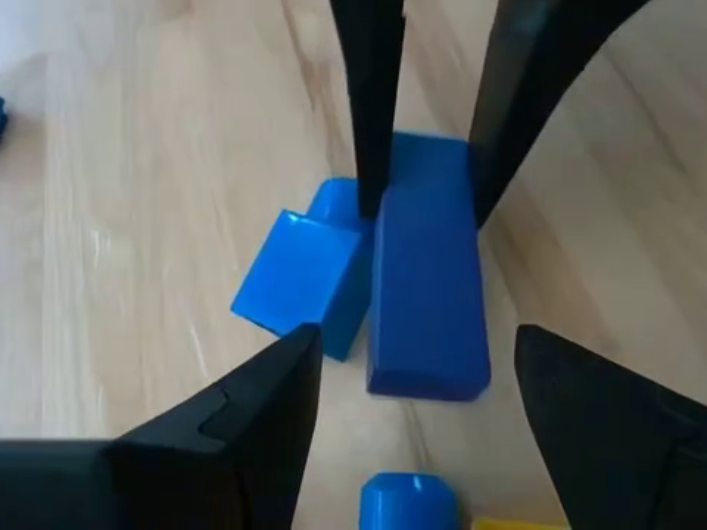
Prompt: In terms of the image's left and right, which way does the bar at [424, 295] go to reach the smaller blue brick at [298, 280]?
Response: Left.

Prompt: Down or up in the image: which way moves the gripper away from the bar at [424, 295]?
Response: Down.

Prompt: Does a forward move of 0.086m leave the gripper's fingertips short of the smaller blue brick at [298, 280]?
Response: No.

